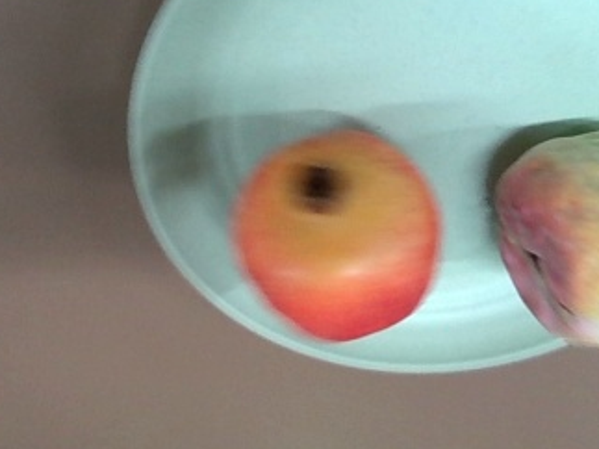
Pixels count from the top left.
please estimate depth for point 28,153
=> Approximately 300 millimeters.
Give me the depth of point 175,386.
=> Approximately 391 millimeters.
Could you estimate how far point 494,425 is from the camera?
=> Approximately 399 millimeters.
